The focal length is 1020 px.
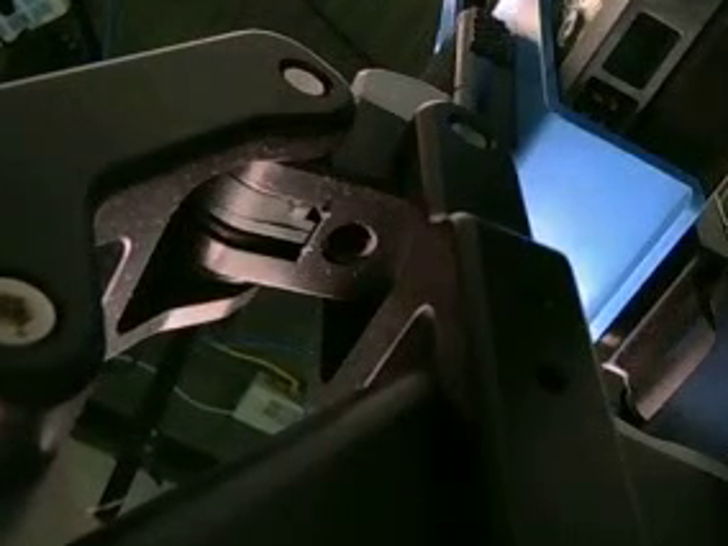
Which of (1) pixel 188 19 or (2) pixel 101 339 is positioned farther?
(1) pixel 188 19

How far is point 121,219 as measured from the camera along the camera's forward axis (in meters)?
0.091

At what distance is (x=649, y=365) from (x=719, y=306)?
0.044 feet

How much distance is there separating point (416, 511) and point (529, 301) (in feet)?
0.076

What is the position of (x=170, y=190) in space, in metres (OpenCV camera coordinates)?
(-0.018, -0.008, 0.096)

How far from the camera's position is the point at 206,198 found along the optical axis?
11.0 cm

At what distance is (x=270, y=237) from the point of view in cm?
11.5

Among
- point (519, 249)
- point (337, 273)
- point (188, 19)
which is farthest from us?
point (188, 19)

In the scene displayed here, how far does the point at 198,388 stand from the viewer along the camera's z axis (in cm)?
177.8

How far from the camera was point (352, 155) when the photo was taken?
0.376ft

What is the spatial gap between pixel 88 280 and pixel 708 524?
0.184 ft

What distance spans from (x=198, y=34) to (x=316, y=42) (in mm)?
164

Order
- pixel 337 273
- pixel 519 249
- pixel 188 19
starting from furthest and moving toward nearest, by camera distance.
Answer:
1. pixel 188 19
2. pixel 337 273
3. pixel 519 249

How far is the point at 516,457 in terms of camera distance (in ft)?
0.249

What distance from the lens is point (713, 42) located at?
12.1cm

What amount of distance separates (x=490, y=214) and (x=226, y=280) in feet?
0.108

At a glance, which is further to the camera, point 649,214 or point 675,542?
point 649,214

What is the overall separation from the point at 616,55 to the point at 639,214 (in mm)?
21

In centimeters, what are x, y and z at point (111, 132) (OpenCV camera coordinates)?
(-2.2, -1.3, 9.1)

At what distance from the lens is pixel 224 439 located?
1.849 metres

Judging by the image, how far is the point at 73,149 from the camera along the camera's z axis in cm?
8.7

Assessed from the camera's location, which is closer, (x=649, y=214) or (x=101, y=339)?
(x=101, y=339)

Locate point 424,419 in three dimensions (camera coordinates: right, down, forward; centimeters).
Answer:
(0.5, 1.2, 8.4)
